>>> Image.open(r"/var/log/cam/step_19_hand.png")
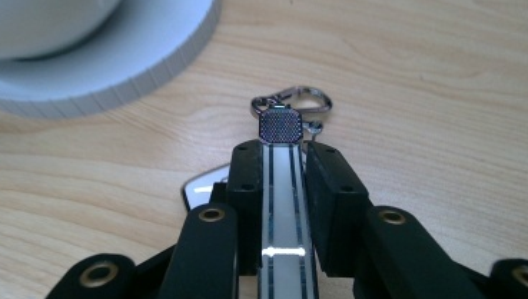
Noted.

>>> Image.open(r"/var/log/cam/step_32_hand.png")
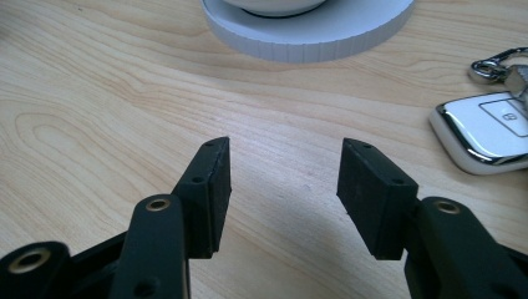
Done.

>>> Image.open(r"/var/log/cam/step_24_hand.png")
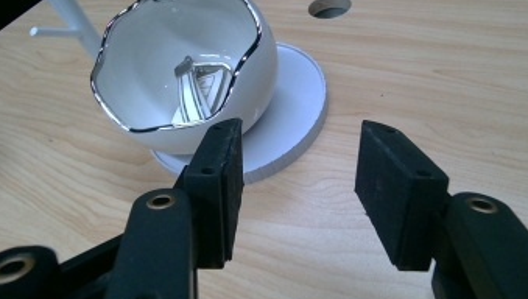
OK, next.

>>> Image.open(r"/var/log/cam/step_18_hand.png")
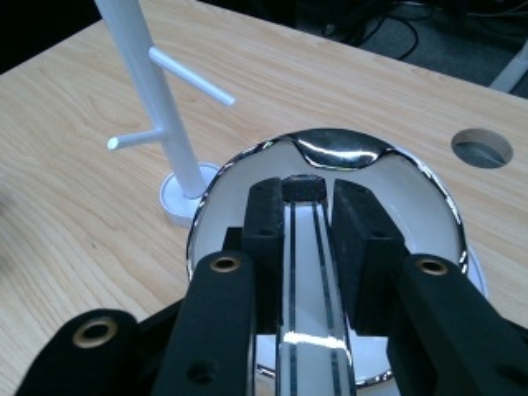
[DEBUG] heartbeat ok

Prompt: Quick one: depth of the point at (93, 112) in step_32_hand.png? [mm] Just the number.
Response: 181

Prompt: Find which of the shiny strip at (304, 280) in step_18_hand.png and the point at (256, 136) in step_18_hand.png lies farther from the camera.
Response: point at (256, 136) in step_18_hand.png

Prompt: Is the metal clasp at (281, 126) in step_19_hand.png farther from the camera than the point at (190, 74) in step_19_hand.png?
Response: no

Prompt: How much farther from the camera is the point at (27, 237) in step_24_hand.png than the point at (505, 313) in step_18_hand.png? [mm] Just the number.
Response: 68

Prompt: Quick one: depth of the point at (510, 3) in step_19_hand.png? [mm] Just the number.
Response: 200

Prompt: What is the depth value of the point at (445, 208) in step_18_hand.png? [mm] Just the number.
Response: 157

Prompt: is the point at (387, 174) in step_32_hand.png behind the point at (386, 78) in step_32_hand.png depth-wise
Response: no

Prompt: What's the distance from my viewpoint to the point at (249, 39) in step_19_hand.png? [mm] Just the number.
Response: 187

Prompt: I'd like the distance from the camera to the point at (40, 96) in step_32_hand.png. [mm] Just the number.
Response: 196

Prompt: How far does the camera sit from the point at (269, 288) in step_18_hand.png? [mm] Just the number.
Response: 80

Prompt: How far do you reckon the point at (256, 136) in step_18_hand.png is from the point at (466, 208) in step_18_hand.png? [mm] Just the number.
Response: 194

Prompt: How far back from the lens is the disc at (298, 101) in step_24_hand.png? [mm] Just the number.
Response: 284

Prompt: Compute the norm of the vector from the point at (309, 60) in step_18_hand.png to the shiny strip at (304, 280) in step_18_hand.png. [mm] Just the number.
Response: 380

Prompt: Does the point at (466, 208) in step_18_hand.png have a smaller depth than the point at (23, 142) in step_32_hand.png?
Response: no

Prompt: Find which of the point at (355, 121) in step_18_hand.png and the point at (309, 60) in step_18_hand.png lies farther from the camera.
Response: point at (309, 60) in step_18_hand.png

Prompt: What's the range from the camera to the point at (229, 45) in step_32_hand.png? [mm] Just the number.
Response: 196

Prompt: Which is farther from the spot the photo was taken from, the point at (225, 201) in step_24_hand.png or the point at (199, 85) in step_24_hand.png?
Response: point at (199, 85) in step_24_hand.png

